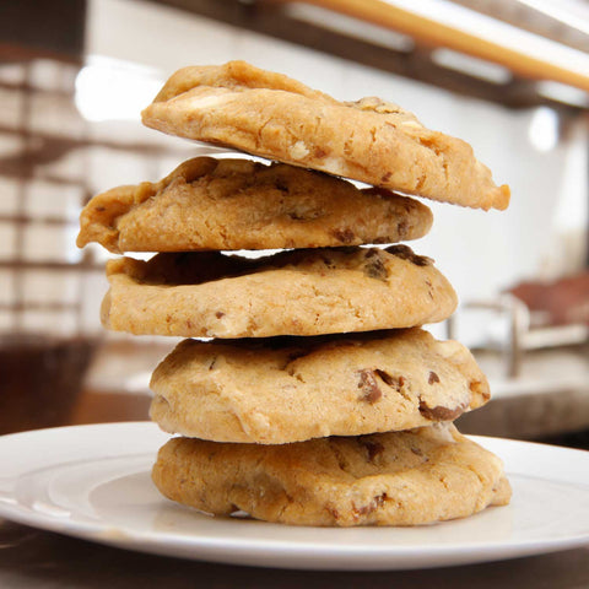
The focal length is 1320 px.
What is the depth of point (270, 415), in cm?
26.3
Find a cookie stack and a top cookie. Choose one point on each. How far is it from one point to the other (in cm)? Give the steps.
Cookie stack: at (302, 308), depth: about 27.2 cm
Top cookie: at (322, 133), depth: about 26.6 cm
Offset in the image plane: about 3.6 cm
Depth offset = 27.2 - 26.6 = 0.6 cm
Straight-line distance = sqrt(offset in the image plane^2 + depth offset^2) = sqrt(3.6^2 + 0.6^2) = 3.6 cm
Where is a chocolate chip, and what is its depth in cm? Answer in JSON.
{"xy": [409, 255], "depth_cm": 30.4}
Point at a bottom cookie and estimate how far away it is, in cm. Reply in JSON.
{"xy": [336, 477], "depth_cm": 28.0}
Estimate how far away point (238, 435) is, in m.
0.264
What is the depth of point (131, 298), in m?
0.283
